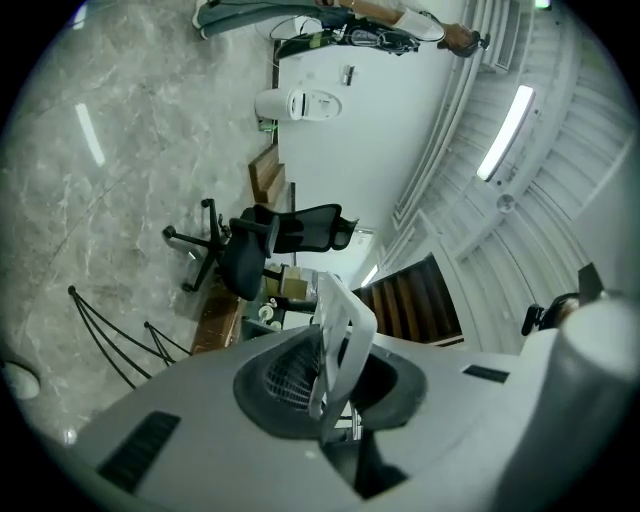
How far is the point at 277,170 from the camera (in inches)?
83.33

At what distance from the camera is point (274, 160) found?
2.015m

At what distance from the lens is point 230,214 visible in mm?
1285

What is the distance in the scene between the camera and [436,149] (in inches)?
66.48

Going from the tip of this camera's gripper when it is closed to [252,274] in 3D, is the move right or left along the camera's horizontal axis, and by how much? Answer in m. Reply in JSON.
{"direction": "left", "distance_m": 0.461}

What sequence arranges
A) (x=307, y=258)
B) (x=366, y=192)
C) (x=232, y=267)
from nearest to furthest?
1. (x=232, y=267)
2. (x=366, y=192)
3. (x=307, y=258)

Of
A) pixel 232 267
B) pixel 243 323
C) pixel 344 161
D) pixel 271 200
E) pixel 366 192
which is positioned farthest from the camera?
pixel 366 192

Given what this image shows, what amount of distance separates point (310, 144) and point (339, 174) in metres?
0.707

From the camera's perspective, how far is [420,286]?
2150mm

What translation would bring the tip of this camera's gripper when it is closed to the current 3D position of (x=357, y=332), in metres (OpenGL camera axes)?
(0.009, 0.016, 0.044)

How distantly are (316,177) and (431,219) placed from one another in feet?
7.179

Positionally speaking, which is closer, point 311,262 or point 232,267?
point 232,267

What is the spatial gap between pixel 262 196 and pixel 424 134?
2.661 m

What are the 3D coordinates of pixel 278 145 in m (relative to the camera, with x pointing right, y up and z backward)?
(-0.698, 1.746, -2.057)

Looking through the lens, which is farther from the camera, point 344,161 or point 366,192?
point 366,192

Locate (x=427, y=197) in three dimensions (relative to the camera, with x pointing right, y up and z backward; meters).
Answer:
(1.962, 1.066, -2.387)

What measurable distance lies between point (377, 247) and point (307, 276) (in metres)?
2.433

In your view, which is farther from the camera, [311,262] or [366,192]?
[311,262]

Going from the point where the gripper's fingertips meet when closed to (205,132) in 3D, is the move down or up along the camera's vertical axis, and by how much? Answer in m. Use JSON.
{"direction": "up", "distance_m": 0.887}

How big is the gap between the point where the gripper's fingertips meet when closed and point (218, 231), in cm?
109.1

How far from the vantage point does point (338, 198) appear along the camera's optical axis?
2.854 m

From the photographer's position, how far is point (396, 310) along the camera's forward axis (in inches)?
91.68

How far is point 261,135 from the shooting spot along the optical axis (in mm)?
1587

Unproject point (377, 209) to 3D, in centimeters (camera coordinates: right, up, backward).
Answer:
(117.0, 95.6, -302.2)

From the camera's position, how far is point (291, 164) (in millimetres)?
2322

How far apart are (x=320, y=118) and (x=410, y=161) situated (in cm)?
165.2

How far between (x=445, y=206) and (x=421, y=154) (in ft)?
3.212
